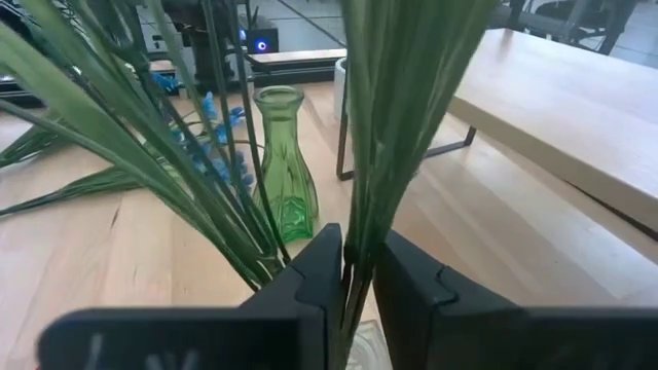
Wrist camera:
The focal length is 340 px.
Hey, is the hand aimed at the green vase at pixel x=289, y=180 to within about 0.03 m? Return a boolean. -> false
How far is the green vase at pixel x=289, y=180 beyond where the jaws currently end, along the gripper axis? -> about 6.5 in
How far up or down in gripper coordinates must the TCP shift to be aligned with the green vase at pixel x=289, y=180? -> down: 1.5 in
